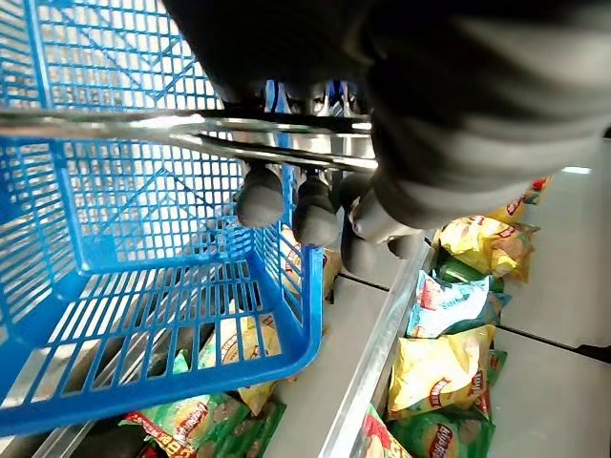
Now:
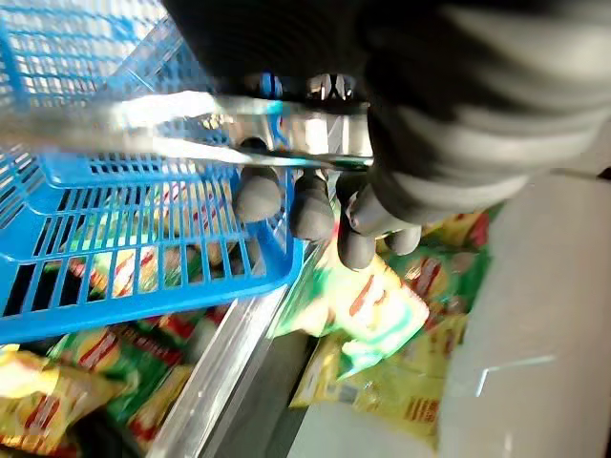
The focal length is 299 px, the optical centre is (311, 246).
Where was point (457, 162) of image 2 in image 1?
on the gripper
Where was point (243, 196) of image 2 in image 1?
moved
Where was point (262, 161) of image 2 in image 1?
moved
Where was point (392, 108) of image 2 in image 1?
on the gripper
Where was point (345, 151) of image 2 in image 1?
moved
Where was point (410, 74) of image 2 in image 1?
on the gripper
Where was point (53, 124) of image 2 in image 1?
moved
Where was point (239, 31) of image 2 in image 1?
on the gripper
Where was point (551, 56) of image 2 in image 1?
on the gripper
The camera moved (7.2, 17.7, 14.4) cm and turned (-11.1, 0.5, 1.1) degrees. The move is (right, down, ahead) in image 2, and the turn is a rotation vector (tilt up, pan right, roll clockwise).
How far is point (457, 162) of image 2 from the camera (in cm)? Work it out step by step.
Same point in image 1: it moves with the camera, so can't triangulate
Estimated depth ≈ 6.1 cm
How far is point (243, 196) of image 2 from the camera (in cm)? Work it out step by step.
Same point in image 1: it moved, so can't triangulate
Estimated depth ≈ 11.1 cm
